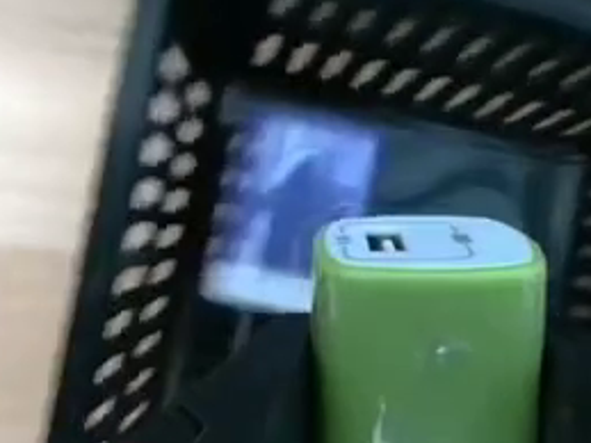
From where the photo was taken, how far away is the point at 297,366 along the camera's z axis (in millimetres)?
86

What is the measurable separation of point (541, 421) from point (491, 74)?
0.072 m

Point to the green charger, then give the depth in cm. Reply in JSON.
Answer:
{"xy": [425, 368], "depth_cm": 8.7}

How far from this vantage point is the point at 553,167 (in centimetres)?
16.7

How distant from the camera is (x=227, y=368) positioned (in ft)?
0.277

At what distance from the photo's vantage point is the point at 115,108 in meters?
0.105

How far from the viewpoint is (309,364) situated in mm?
91

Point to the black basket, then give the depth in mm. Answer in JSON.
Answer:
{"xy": [478, 122], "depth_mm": 160}

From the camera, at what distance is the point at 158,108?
113 mm

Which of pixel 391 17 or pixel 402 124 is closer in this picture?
pixel 391 17

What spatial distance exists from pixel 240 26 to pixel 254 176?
2.9 cm

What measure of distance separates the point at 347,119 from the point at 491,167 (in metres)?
0.035

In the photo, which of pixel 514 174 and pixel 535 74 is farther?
pixel 514 174

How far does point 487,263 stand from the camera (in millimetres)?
87

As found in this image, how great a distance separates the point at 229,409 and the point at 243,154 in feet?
0.217

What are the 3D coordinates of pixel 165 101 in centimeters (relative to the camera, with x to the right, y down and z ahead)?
(-2.0, -1.9, 11.6)

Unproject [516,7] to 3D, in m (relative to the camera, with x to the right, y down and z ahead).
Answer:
(0.036, -0.035, 0.117)

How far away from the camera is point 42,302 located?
155 millimetres
